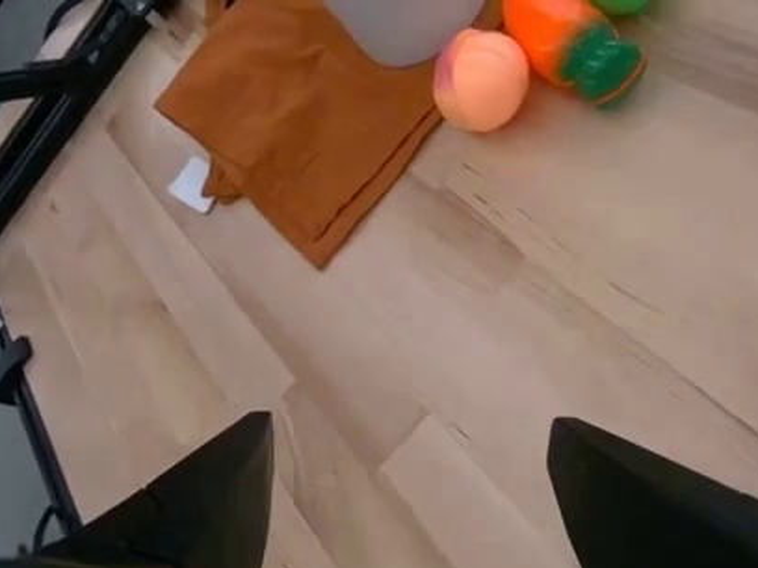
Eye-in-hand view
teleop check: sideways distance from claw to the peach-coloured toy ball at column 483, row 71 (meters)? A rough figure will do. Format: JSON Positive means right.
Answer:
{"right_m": 0.06}
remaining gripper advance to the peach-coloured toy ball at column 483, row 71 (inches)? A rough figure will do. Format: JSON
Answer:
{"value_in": 9}
